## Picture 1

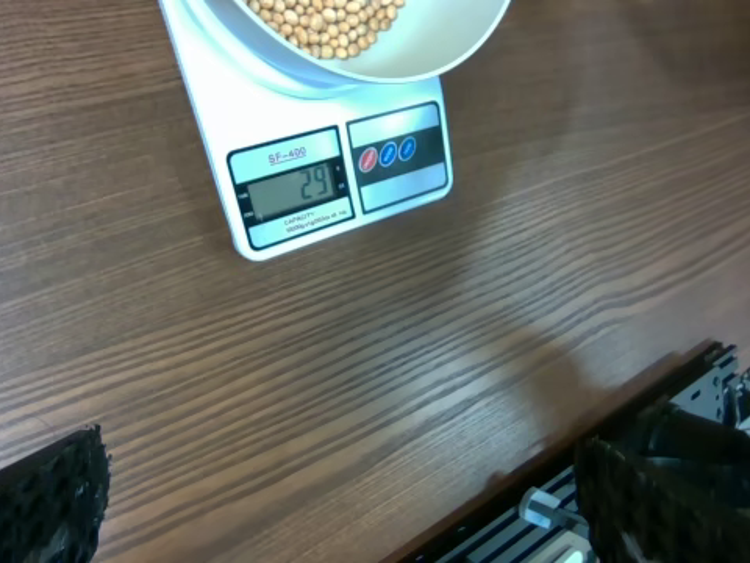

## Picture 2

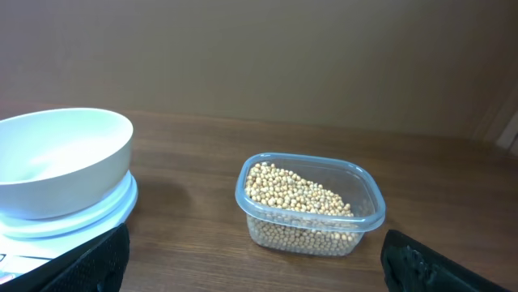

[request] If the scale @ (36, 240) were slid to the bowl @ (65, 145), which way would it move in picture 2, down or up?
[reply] up
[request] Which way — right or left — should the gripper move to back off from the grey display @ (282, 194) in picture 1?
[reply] right
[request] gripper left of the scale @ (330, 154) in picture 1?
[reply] no
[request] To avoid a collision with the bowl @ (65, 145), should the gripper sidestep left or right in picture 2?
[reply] right
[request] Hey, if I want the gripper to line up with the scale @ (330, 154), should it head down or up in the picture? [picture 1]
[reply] up
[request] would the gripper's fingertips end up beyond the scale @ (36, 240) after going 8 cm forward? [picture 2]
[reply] no
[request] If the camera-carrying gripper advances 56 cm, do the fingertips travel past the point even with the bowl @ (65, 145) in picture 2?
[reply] yes
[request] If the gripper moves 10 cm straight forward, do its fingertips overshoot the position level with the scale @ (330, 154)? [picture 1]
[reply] no
